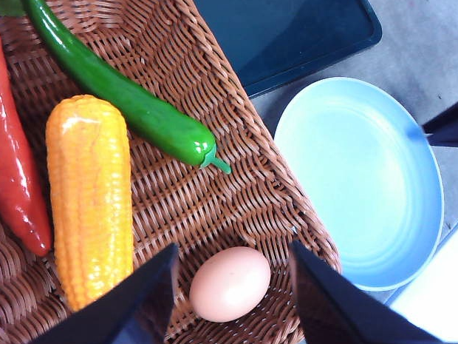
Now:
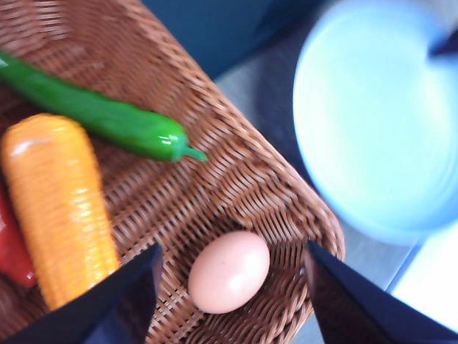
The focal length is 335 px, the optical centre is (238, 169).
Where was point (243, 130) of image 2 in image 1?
[271, 153]
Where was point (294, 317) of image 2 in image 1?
[286, 339]
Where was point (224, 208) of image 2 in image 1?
[233, 222]
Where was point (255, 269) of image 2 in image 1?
[256, 287]
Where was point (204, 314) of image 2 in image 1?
[196, 320]
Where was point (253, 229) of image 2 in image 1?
[255, 248]
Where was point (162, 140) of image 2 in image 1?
[195, 146]
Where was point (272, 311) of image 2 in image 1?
[265, 330]
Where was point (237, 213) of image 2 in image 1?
[244, 229]
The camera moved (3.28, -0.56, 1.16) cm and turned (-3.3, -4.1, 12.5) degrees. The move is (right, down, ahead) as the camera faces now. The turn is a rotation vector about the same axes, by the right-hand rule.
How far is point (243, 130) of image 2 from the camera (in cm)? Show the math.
Match in image 1: (271, 153)
Lens distortion: small
Without the rotation = (271, 153) rotated by (3.3, 4.1, -12.5) degrees = (289, 124)
Disparity in x = 289 - 243 = 46 px
Pixels from centre = 289 - 238 = 51 px
Depth = (focal length * move right - pixels from centre * move ahead) / disparity = (335 * 3.28 - 51 * 1.16) / 46 = (1098.8 - 59.16) / 46 = 1039.64 / 46 = 22.6 cm
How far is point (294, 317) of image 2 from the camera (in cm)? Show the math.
Match in image 1: (286, 339)
Lens distortion: small
Without the rotation = (286, 339) rotated by (3.3, 4.1, -12.5) degrees = (342, 301)
Disparity in x = 342 - 294 = 48 px
Pixels from centre = 342 - 238 = 104 px
Depth = (focal length * move right - pixels from centre * move ahead) / disparity = (335 * 3.28 - 104 * 1.16) / 48 = (1098.8 - 120.64) / 48 = 978.16 / 48 = 20.4 cm
